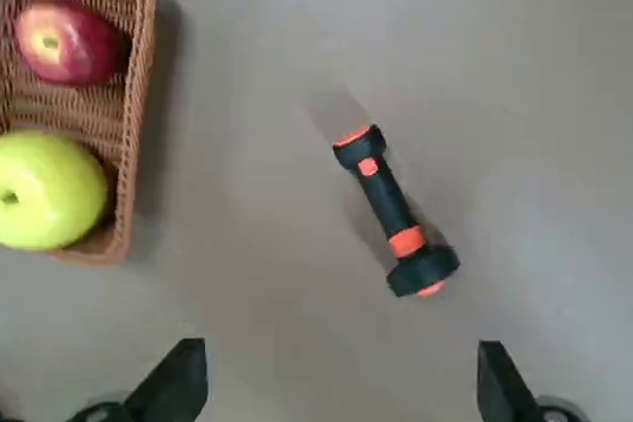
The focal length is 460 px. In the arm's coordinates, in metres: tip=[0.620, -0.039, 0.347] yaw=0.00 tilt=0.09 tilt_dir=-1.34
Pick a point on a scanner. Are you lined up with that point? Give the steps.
Scanner: pixel (391, 212)
Going straight down, the gripper lands at: (359, 187)
Offset right in the picture: about 0.030 m
Offset up in the picture: about -0.023 m
Picture right, in the arm's axes = (cos(yaw), sin(yaw)) = (cos(0.00), sin(0.00)) = (1.000, 0.000)
Picture up, in the arm's axes = (-sin(yaw), cos(yaw)) = (0.000, 1.000)
Move = offset right * picture right + offset up * picture up = 0.030 * (1.000, 0.000) + (-0.023) * (0.000, 1.000) = (0.030, -0.023) m
Goal = tip + move = (0.620, -0.039) + (0.030, -0.023) = (0.650, -0.062) m
Length of the move = sqrt(0.030^2 + (-0.023)^2) = 0.038 m
Lined up (within 0.02 m)? 0.038 >= 0.02, so no
